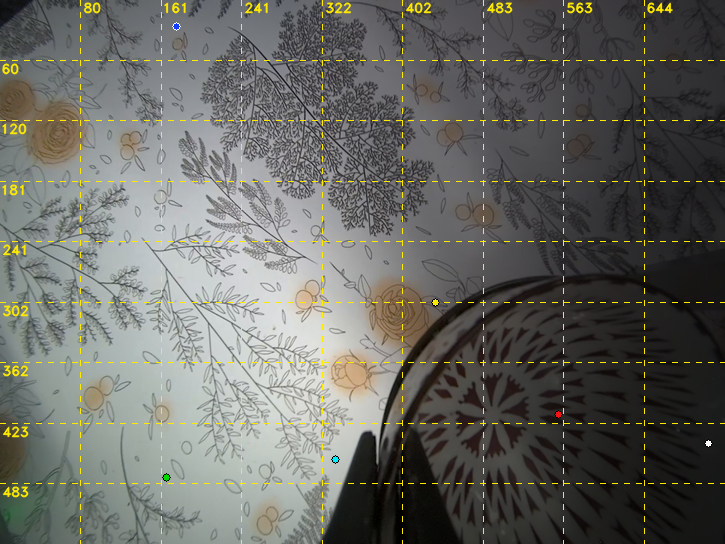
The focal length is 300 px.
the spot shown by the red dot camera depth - 12 cm
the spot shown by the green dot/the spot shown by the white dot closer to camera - the spot shown by the white dot
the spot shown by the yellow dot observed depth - 16 cm
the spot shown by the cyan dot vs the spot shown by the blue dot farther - the spot shown by the blue dot
